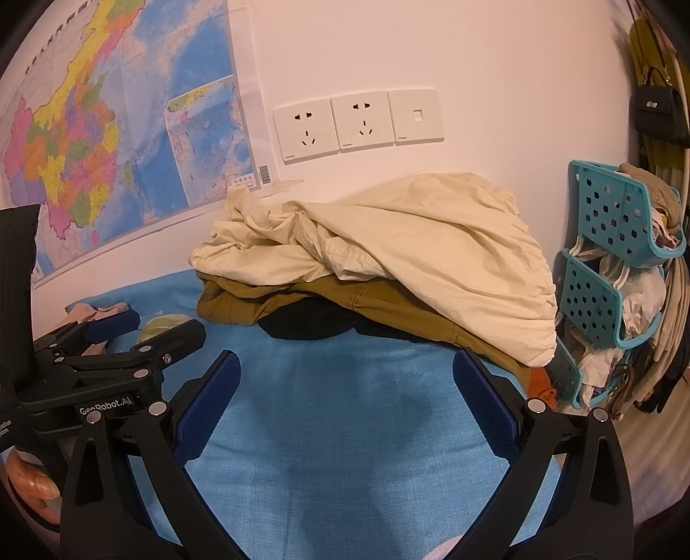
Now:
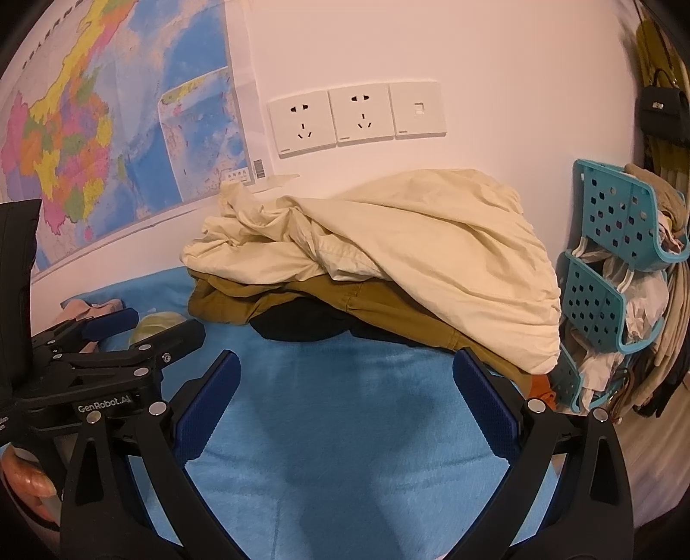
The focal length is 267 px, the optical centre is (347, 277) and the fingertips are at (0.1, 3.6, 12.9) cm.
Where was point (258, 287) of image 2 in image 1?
[266, 288]
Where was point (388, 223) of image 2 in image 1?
[390, 226]
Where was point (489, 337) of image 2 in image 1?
[487, 331]
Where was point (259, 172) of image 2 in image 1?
[265, 178]
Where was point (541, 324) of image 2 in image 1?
[537, 318]
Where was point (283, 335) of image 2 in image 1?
[290, 334]
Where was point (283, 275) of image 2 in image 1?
[290, 276]
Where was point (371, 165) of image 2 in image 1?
[372, 170]
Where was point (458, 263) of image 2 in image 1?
[457, 262]
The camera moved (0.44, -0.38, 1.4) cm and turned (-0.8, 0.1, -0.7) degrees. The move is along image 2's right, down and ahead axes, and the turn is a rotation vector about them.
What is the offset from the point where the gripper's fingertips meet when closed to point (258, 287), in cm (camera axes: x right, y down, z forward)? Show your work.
In image 1: (266, 288)
Lens distortion: small
Without the rotation = (266, 288) rotated by (0.8, -0.1, 0.7) degrees = (265, 283)
Parallax in x = 265 - 258 = 7 px, too small to triangulate
Estimated depth ≈ 28.1 cm
Right of the camera ≈ -9.7 cm
Down from the camera ≈ 1.1 cm
From the fingertips = (right, down, depth) - fingertips = (-9.7, 1.1, 28.1) - (0.1, 3.6, 12.9) = (-9.8, -2.5, 15.2) cm
Between the fingers? no
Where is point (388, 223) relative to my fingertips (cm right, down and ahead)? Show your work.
In image 1: (390, 226)
Lens distortion: small
Without the rotation = (390, 226) rotated by (0.8, -0.1, 0.7) degrees = (390, 223)
Parallax in x = 390 - 388 = 2 px, too small to triangulate
Estimated depth ≈ 25.6 cm
Right of the camera = (x - centre x) * depth / focal length = (388 - 347) * 25.6 / 267 = 3.9 cm
Down from the camera = (y - centre y) * depth / focal length = (223 - 277) * 25.6 / 267 = -5.2 cm
From the fingertips = (right, down, depth) - fingertips = (3.9, -5.2, 25.6) - (0.1, 3.6, 12.9) = (3.8, -8.8, 12.7) cm
Between the fingers? no
